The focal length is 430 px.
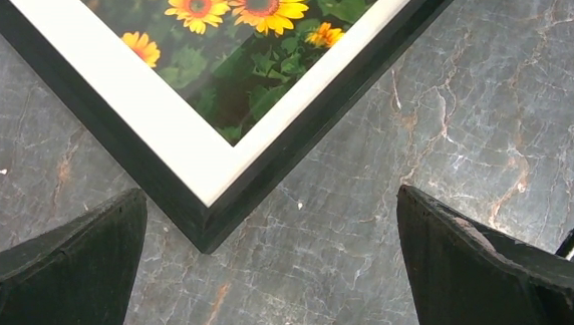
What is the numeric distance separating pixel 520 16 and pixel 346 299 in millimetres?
261

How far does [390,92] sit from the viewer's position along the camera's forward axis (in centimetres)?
34.4

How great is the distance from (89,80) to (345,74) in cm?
22.0

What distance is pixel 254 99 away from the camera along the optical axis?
0.350 meters

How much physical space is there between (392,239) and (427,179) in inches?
2.06

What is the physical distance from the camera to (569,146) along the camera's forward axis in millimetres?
322

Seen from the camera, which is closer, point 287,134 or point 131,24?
point 287,134

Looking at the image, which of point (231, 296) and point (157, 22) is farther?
point (157, 22)

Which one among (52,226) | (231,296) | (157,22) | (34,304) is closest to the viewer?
(34,304)

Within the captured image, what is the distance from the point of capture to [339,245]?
1.065ft

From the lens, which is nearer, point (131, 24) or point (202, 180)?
point (202, 180)

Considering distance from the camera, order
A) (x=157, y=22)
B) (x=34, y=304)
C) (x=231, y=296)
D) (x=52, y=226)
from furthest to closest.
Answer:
(x=157, y=22) > (x=52, y=226) > (x=231, y=296) > (x=34, y=304)

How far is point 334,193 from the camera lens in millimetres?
332

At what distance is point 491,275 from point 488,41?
30.9cm

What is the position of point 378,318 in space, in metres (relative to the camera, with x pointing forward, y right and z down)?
(0.312, 0.064, 0.110)

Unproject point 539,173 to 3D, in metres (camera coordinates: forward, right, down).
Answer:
(0.321, 0.184, 0.007)

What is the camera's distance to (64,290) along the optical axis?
91mm

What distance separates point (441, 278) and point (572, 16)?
33.1 centimetres

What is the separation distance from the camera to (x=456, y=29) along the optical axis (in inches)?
13.75

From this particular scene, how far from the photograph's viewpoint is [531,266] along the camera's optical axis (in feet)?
0.270

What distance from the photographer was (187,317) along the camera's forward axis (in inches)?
12.79

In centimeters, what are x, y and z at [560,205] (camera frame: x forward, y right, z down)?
(31.5, 19.5, 3.0)
